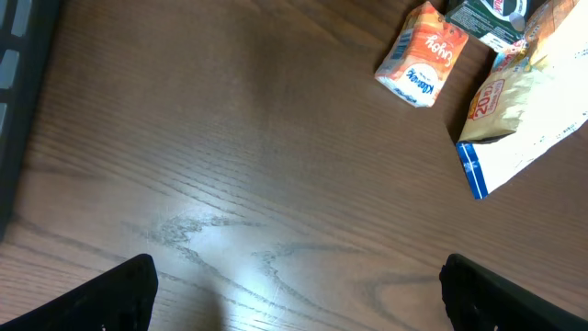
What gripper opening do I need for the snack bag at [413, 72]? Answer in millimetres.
53 mm
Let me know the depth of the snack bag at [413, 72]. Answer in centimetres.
24.7 cm
